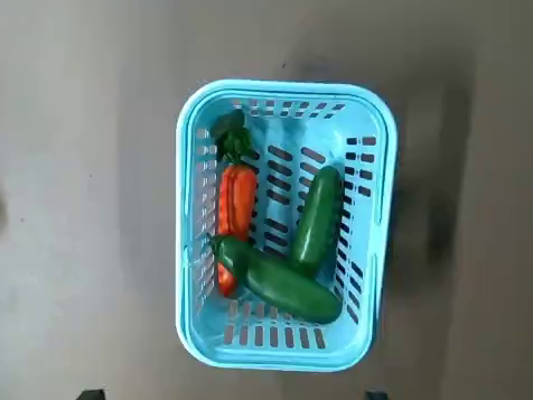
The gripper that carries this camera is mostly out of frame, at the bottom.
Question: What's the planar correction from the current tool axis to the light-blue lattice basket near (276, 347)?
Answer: 23 millimetres to the right, 90 millimetres down

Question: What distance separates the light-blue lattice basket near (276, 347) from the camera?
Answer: 456 millimetres

